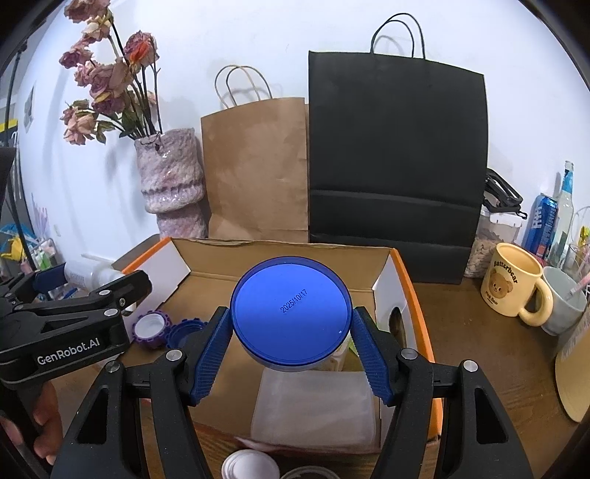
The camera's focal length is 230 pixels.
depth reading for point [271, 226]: 369 mm
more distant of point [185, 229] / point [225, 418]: point [185, 229]
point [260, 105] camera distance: 302 mm
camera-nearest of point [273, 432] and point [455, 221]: point [273, 432]
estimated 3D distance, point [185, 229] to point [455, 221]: 459 mm
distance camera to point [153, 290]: 267 mm
